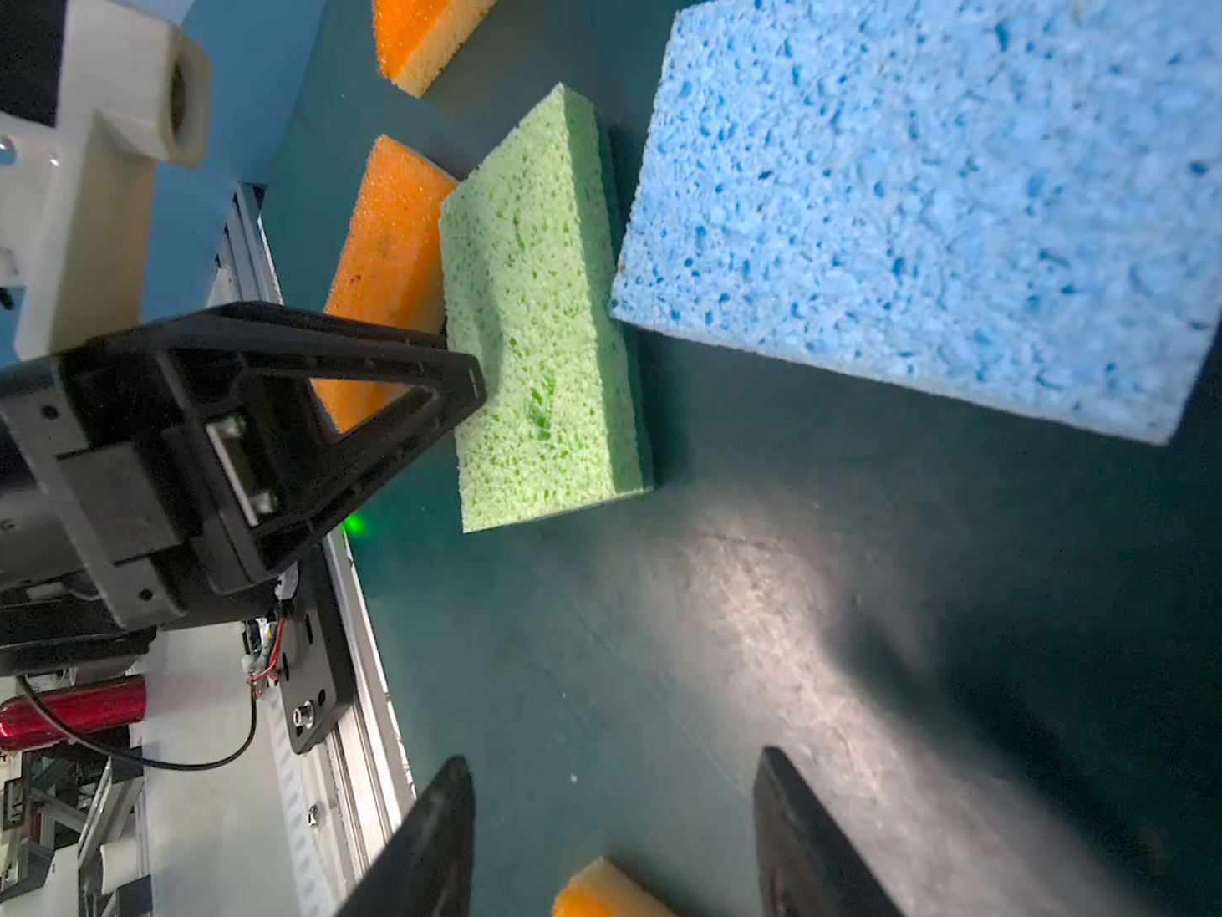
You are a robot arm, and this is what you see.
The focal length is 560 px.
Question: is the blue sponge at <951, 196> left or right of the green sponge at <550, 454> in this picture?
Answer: right

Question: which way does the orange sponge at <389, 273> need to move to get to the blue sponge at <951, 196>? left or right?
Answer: right

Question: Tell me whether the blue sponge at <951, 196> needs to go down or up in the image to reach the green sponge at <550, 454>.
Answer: down

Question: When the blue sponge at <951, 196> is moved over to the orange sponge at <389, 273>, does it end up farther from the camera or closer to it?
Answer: farther

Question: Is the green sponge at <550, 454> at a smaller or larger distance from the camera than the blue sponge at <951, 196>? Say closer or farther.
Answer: farther

